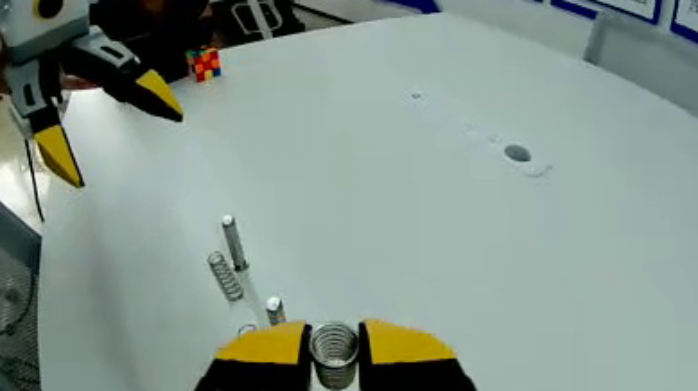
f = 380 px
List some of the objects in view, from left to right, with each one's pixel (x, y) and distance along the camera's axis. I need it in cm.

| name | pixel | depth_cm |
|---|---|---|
| colorful puzzle cube | [205, 63] | 70.7 |
| silver metal pin | [230, 228] | 29.7 |

